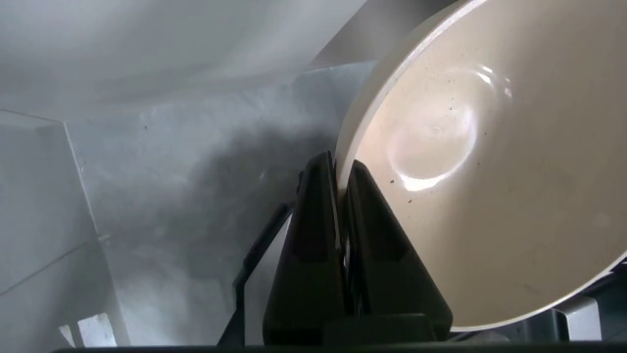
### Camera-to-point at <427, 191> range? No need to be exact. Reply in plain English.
17 centimetres from the camera.

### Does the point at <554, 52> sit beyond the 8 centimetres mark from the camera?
yes

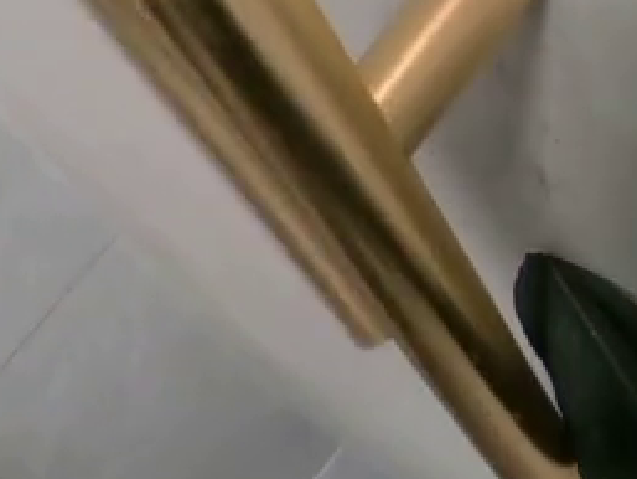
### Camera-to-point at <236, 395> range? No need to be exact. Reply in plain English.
70 centimetres from the camera.

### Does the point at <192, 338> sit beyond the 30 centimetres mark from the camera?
yes

